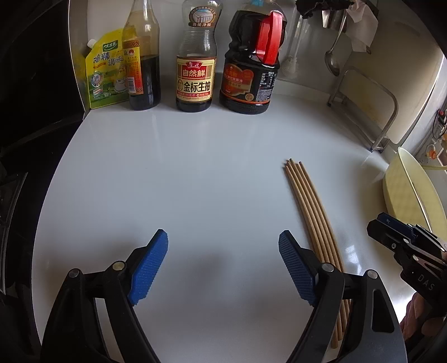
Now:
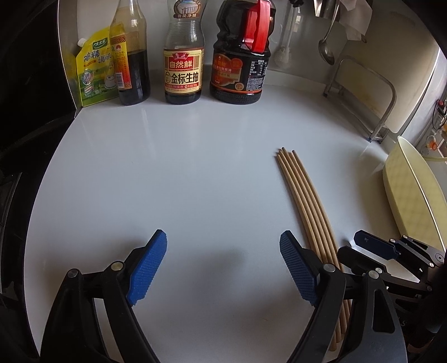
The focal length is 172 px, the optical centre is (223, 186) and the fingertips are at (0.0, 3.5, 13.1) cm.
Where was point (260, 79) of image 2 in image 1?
[269, 91]
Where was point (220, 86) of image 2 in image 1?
[230, 95]
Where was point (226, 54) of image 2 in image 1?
[238, 64]
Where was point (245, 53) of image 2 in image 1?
[256, 65]
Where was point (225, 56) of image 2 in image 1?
[237, 67]
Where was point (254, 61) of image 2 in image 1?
[265, 73]
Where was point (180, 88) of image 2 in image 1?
[192, 96]
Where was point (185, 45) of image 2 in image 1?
[198, 54]
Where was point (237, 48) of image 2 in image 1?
[248, 59]
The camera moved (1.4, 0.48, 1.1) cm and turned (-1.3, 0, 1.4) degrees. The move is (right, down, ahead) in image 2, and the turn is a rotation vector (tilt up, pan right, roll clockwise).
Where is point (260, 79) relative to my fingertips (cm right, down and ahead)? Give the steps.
Match in image 1: (269, 91)
Lens distortion: too large to triangulate
Depth ≈ 25.0 cm
Right of the camera ≈ 6.4 cm
Down from the camera ≈ -18.5 cm
From the fingertips = (right, down, depth) - fingertips = (6.4, -18.5, 25.0) - (0.0, 3.5, 13.1) = (6.4, -22.0, 11.9) cm
Between the fingers? no
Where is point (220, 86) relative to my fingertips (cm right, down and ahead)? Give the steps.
Match in image 1: (230, 95)
Lens distortion: too large to triangulate
Depth ≈ 25.8 cm
Right of the camera ≈ -0.6 cm
Down from the camera ≈ -17.3 cm
From the fingertips = (right, down, depth) - fingertips = (-0.6, -17.3, 25.8) - (0.0, 3.5, 13.1) = (-0.6, -20.8, 12.7) cm
Between the fingers? no
